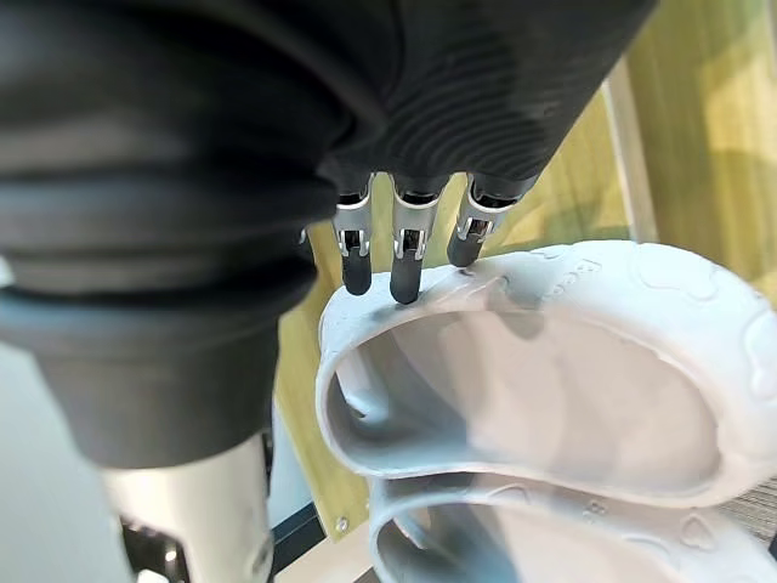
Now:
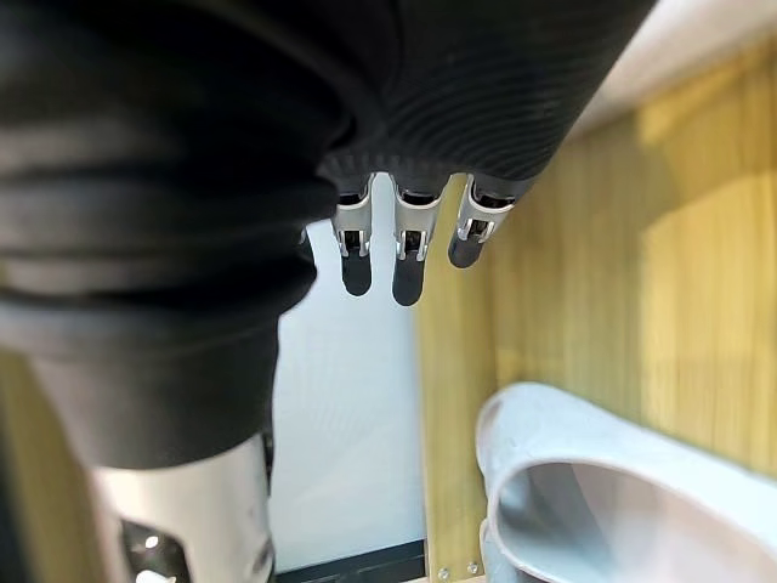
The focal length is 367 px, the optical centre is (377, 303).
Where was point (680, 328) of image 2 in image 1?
hidden
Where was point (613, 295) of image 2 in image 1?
hidden
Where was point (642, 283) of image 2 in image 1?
hidden
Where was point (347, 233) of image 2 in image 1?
on the gripper
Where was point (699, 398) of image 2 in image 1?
hidden
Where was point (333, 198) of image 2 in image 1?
on the gripper
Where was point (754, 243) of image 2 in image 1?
out of view
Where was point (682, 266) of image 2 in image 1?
hidden
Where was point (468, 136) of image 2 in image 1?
on the gripper
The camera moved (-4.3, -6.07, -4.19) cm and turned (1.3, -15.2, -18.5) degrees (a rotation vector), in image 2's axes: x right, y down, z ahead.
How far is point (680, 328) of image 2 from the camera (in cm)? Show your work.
Same point in image 1: hidden, so can't triangulate
Depth by eye ≈ 16.1 cm
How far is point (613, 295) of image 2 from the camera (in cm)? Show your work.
Same point in image 1: hidden, so can't triangulate
Depth by eye ≈ 19.5 cm
